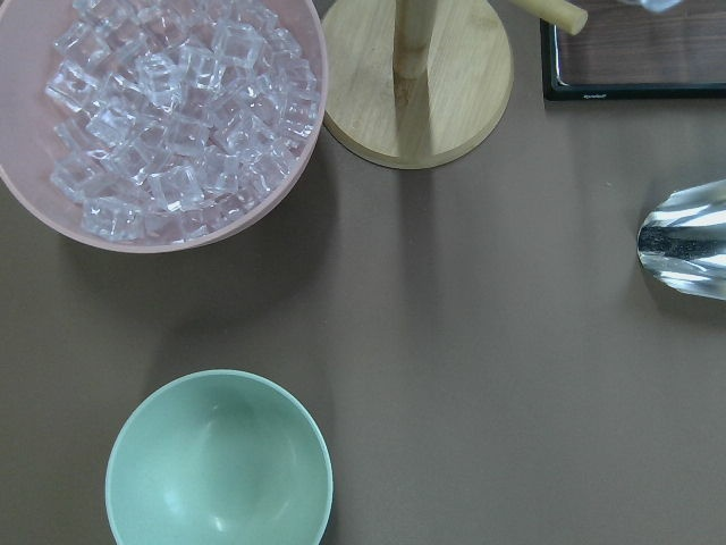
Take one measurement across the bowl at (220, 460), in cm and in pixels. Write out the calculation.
Actual size ≈ 13.0 cm
Opposite edges: (110, 457), (328, 457)
Apparent size = 328 - 110 = 218 px
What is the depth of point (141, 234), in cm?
30.9
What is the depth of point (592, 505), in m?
0.36
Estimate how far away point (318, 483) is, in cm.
33.5
